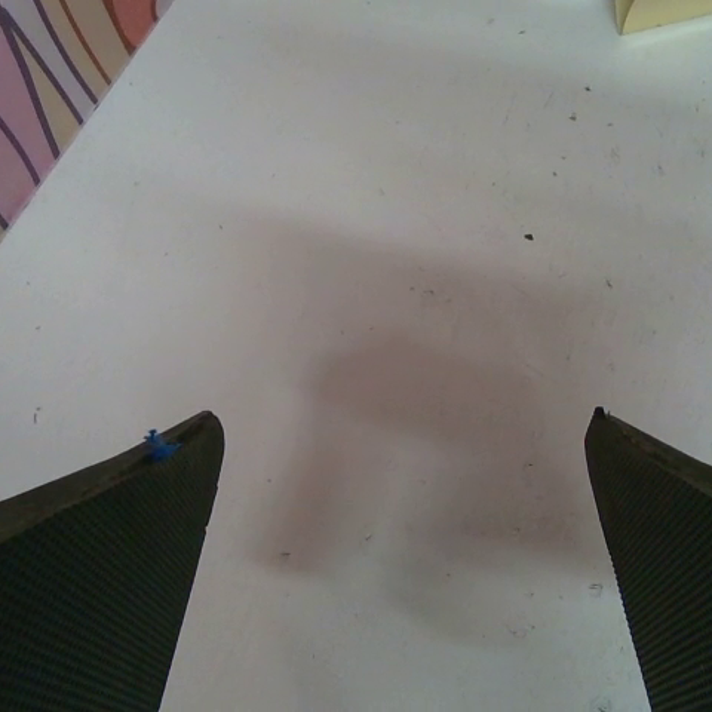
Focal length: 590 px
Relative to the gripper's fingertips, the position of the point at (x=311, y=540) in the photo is lower.
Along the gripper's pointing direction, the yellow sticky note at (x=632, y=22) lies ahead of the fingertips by 180 millimetres.
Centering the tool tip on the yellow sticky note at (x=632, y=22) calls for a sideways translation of 96 millimetres to the right.
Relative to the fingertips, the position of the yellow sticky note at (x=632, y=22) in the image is higher.
